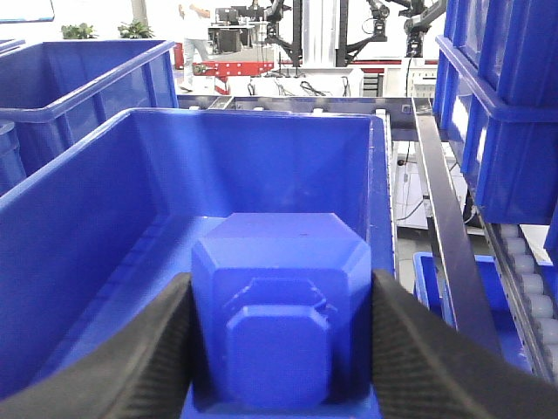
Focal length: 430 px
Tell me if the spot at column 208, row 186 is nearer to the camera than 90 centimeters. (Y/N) Y
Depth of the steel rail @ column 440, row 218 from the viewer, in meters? approx. 0.597 meters
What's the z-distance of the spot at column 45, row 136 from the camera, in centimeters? approx. 63.1 centimeters
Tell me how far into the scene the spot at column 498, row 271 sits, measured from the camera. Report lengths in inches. approx. 23.4 inches
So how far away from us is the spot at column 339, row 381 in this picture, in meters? approx. 0.103 meters
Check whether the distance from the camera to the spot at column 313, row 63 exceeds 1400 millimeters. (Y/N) Y
